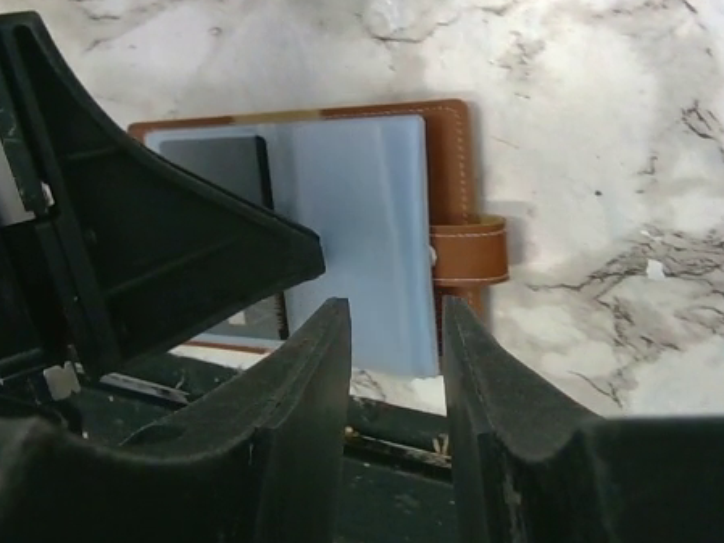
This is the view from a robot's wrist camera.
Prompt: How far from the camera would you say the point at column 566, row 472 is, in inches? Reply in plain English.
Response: Looking through the camera, the point at column 566, row 472 is about 1.5 inches away.

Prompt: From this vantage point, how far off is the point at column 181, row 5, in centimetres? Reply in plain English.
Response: The camera sees the point at column 181, row 5 at a depth of 26.1 centimetres.

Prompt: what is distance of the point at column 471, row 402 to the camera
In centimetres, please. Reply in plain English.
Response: The z-distance from the camera to the point at column 471, row 402 is 8.5 centimetres.

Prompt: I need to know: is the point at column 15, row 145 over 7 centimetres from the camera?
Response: Yes

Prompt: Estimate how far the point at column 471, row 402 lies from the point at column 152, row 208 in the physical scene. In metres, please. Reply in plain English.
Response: The point at column 471, row 402 lies at a distance from the point at column 152, row 208 of about 0.139 metres.

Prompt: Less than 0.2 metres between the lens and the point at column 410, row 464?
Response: No

